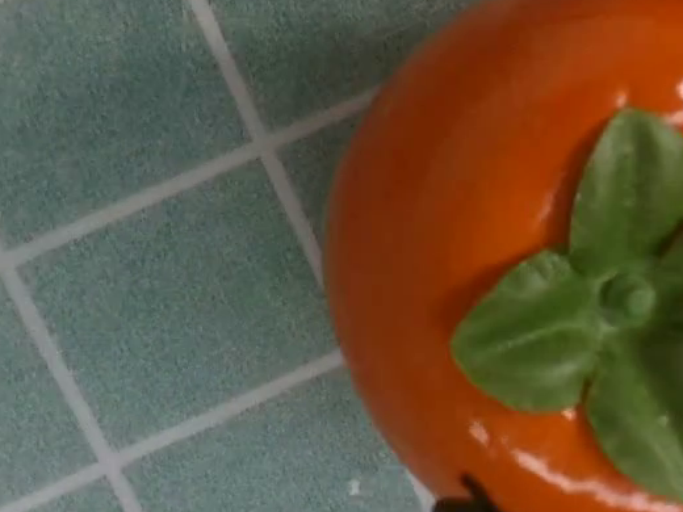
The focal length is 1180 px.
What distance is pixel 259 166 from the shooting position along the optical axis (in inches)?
8.00

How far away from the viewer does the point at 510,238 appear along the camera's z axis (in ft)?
0.49

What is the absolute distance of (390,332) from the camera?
15.8 centimetres

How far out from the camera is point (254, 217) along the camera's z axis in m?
0.20

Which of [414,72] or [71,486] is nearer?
[414,72]

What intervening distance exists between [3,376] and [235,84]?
63 mm

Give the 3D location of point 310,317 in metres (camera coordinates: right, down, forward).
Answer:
(-0.005, 0.011, 0.208)

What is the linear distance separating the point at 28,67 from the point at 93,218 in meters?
0.03

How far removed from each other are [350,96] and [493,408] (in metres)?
0.07

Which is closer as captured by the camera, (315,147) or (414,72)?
(414,72)

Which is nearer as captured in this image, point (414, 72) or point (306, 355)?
point (414, 72)

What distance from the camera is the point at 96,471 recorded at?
0.20 metres

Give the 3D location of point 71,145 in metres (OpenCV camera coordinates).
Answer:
(-0.045, -0.019, 0.198)

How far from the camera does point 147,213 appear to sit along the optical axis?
20.1 cm

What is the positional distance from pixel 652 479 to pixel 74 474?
4.01 inches

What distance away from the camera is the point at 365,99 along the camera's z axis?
205mm

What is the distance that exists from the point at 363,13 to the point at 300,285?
4.8 cm

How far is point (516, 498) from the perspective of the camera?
0.15 m

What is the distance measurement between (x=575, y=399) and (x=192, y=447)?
0.08m

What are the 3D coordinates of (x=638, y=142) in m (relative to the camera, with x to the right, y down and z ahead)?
(0.037, -0.014, 0.149)

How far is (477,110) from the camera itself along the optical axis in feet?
0.50
